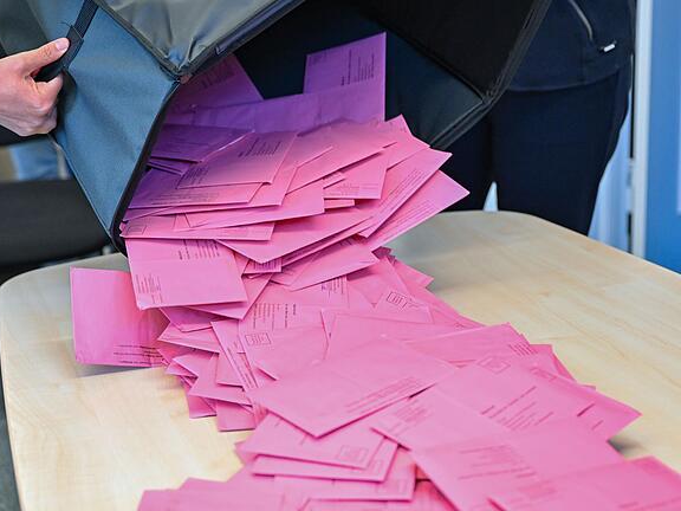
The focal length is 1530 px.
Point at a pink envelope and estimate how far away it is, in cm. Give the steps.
Position in the image: (350, 385)
Opposite edges: (263, 406), (447, 363)
Apparent size = √((447 − 263)² + (406 − 363)²) = 189 px
Real size ≈ 22.1 cm
Distance = focal length × real size / apparent size = 1530 × 22.1 / 189 = 178.9 cm
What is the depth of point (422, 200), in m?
2.010
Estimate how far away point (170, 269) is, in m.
1.935
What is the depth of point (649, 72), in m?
3.243
